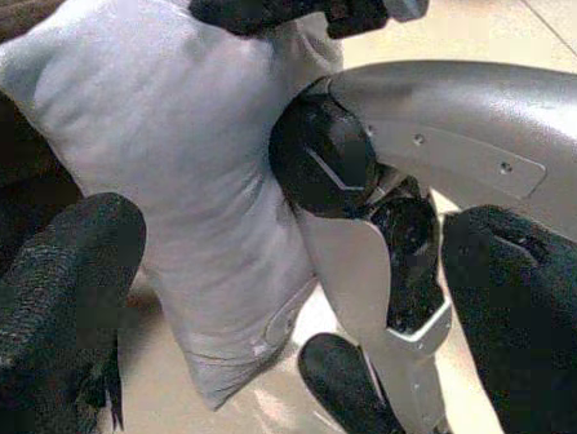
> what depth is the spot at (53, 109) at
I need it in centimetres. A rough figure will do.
around 27 centimetres
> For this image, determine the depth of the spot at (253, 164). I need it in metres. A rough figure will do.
around 0.34 metres
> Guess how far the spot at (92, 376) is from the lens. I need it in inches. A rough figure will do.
around 3 inches
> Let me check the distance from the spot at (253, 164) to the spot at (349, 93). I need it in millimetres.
around 75 millimetres
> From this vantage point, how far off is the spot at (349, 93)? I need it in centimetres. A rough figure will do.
around 32 centimetres
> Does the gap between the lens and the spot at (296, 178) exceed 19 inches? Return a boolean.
false
